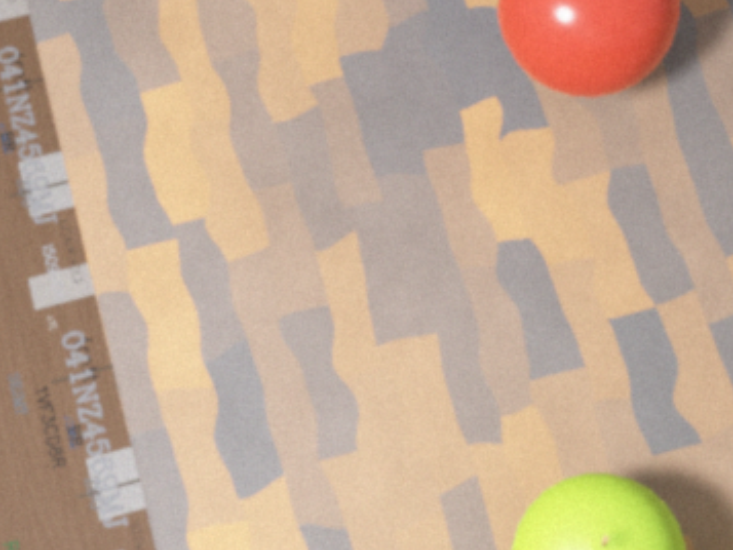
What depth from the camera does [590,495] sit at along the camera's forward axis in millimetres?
608

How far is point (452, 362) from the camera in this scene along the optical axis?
2.255 ft

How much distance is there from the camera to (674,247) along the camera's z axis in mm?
698

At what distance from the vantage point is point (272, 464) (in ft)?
2.22
